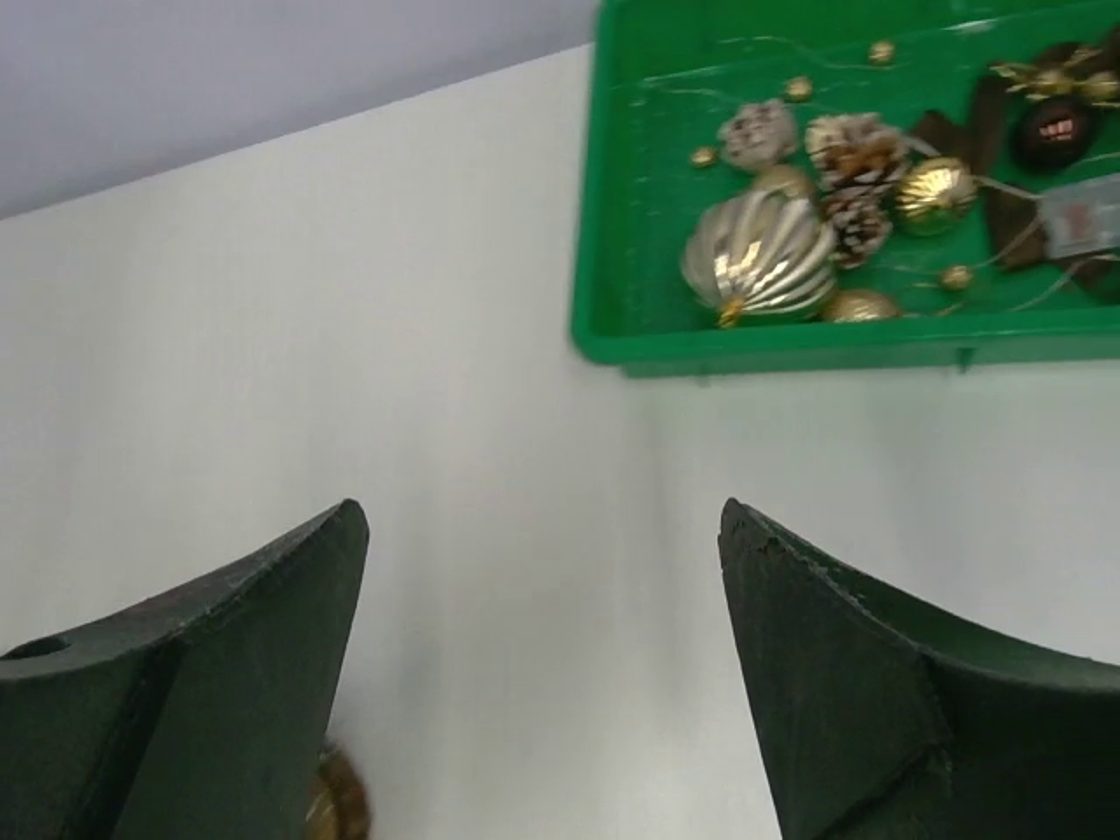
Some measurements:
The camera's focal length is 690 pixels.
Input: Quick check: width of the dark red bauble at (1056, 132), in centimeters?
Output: 3.4
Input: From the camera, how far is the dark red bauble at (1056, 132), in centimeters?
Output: 33.2
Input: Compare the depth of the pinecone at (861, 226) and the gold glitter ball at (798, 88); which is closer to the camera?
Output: pinecone
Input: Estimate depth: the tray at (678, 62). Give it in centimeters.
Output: 43.9
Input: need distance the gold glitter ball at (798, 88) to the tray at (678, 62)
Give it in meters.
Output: 0.080
